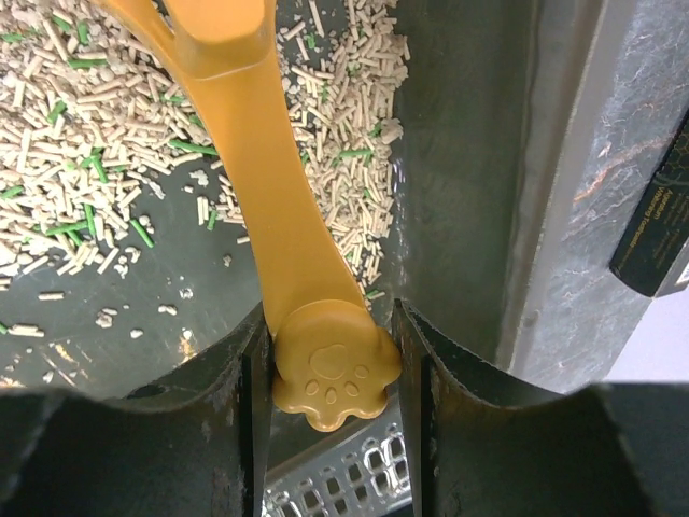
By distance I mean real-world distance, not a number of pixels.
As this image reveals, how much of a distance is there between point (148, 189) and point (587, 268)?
0.311m

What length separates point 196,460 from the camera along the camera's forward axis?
0.062 metres

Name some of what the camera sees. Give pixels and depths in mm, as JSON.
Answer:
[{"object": "beige litter", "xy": [75, 162], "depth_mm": 132}, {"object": "orange scoop", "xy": [264, 183], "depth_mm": 115}]

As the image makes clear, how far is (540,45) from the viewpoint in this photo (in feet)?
0.333

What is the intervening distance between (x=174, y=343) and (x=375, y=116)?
128 millimetres

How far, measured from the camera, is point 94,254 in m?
0.148

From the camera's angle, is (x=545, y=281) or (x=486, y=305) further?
(x=545, y=281)

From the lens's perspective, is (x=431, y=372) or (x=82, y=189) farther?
(x=82, y=189)

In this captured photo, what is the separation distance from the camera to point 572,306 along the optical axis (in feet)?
1.115

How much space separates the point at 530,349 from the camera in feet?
1.122

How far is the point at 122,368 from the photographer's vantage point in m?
0.177

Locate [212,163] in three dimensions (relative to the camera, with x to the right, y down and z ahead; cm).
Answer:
(-4.7, -3.5, 15.2)

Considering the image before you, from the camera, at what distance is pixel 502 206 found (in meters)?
0.139

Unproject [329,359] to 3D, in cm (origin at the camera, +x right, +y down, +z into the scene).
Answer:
(-0.3, 2.7, 11.5)

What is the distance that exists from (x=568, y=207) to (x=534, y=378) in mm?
176

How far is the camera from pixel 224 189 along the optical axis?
158 millimetres

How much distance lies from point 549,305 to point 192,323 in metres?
0.265

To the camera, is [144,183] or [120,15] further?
[144,183]
